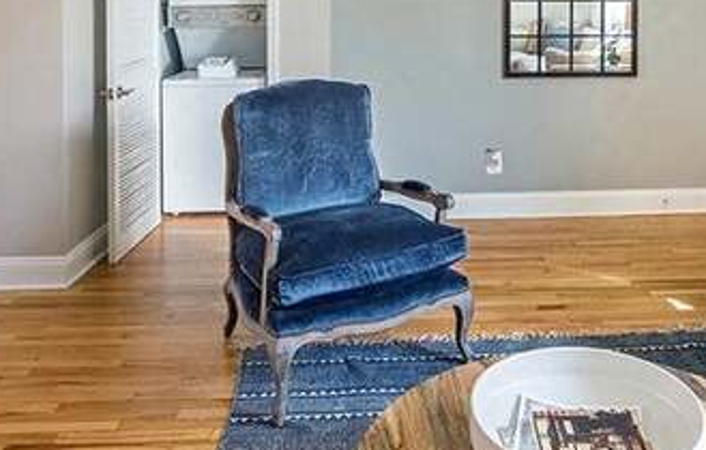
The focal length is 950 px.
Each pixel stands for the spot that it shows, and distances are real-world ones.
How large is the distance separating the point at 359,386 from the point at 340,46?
2762 mm

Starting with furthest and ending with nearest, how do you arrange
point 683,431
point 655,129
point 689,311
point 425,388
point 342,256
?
1. point 655,129
2. point 689,311
3. point 342,256
4. point 425,388
5. point 683,431

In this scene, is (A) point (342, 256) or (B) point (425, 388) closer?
(B) point (425, 388)

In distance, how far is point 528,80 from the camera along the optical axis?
553 centimetres

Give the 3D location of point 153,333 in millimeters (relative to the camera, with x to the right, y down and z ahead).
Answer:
(-766, 416, 3859)

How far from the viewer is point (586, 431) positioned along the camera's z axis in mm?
1782

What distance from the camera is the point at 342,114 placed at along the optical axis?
3685 mm

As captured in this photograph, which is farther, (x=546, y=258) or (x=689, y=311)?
(x=546, y=258)

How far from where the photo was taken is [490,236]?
522cm

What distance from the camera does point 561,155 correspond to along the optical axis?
18.4 feet

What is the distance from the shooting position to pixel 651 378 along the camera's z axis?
6.53ft

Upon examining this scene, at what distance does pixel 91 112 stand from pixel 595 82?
283 centimetres

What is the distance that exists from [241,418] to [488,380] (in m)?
1.21

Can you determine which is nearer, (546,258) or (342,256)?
(342,256)

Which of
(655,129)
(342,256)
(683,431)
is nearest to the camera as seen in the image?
(683,431)

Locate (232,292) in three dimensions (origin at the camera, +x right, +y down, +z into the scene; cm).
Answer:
(-42, 24, 351)

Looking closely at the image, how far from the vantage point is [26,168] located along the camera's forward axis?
175 inches

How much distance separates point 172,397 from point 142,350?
491 millimetres

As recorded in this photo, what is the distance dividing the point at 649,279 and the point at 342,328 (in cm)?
183

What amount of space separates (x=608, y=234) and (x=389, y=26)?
1734 millimetres

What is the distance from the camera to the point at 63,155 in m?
4.46

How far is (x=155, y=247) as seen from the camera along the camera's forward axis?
5175 millimetres

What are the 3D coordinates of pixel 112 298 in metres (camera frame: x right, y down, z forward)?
(-1.03, 0.31, 4.31)
